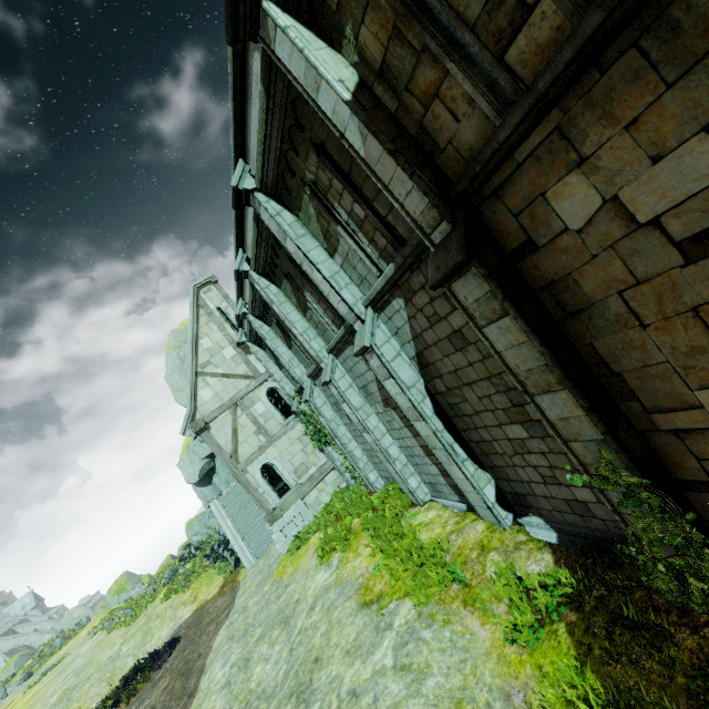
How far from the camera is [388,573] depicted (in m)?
8.75

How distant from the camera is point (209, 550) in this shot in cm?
2927

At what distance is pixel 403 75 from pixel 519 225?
2299 mm

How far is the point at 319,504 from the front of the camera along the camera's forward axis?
17.5 m

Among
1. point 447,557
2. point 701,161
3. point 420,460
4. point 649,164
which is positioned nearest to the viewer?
point 701,161

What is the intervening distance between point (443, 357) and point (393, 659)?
218 inches

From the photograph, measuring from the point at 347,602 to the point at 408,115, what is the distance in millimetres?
10358

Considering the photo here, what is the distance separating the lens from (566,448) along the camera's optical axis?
4.82 metres

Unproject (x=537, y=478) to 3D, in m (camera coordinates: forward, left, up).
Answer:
(6.48, -3.35, -2.26)

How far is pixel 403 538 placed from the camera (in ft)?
30.9

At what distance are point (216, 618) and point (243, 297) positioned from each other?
47.8ft

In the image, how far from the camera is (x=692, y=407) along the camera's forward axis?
150 inches

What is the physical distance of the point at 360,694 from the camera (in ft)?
20.4

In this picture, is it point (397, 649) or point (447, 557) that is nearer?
point (397, 649)

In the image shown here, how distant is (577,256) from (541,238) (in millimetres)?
450

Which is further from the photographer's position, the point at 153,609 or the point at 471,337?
the point at 153,609

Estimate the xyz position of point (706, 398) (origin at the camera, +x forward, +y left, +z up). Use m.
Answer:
(3.66, -3.63, -0.45)

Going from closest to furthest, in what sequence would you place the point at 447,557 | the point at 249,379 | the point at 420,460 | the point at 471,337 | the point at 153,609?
the point at 471,337
the point at 447,557
the point at 420,460
the point at 249,379
the point at 153,609

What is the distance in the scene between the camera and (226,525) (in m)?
21.9

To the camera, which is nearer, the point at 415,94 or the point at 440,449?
the point at 415,94

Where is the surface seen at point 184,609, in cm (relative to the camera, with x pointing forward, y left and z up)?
(2125, 1019, -1531)

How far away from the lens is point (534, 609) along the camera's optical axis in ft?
18.8

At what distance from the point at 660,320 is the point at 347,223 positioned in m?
5.09
